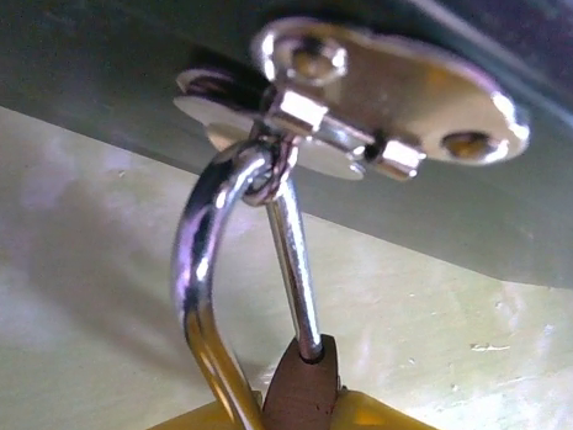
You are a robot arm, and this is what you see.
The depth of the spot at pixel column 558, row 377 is 164 millimeters.
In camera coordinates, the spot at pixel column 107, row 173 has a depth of 103 millimeters.
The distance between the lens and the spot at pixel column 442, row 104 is 46 millimeters.
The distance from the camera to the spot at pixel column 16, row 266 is 96 millimeters.
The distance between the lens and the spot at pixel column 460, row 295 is 145 millimeters.
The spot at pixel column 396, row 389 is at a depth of 135 millimeters.
